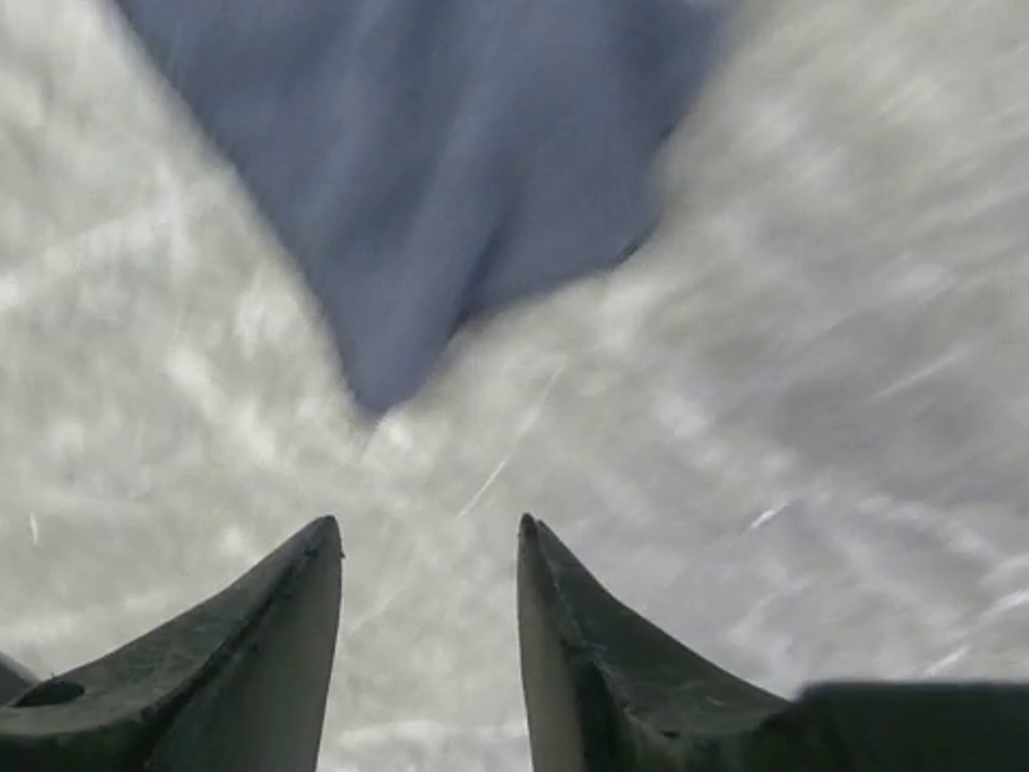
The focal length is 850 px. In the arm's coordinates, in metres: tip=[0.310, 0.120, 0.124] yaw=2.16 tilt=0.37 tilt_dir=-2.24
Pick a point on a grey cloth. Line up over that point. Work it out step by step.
Grey cloth: pixel (442, 100)
Going straight down, the gripper lands at: (490, 301)
Gap right in the image ≈ -0.012 m
Gap up in the image ≈ 0.055 m
Image right, in the arm's axes = (cos(yaw), sin(yaw)) = (cos(2.16), sin(2.16)) = (-0.556, 0.831)
Image up, in the arm's axes = (-sin(yaw), cos(yaw)) = (-0.831, -0.556)
Move = gap right · image right + gap up · image up = -0.012 · (-0.556, 0.831) + 0.055 · (-0.831, -0.556) = (-0.039, -0.041) m
Goal = tip + move = (0.310, 0.120) + (-0.039, -0.041) = (0.271, 0.079) m
Distance to move = √((-0.039)² + (-0.041)²) = 0.057 m
Already lined up (within 0.02 m)? 0.057 ≥ 0.02, so no
